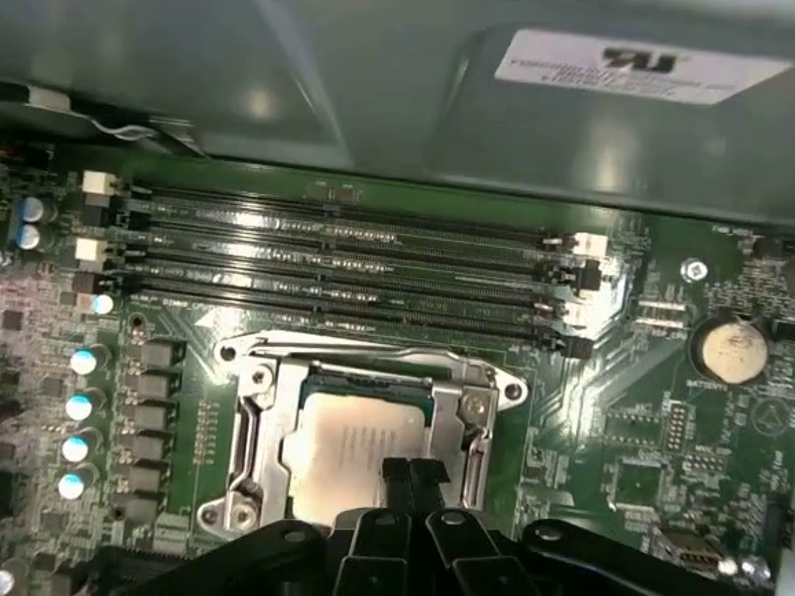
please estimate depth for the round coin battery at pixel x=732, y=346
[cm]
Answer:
Around 17.2 cm.
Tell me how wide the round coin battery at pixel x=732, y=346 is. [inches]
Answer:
Somewhere near 0.8 in.
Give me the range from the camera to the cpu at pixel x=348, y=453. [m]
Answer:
Somewhere near 0.176 m.
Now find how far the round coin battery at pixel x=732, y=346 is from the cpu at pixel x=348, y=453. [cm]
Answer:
Estimated: 12.7 cm.
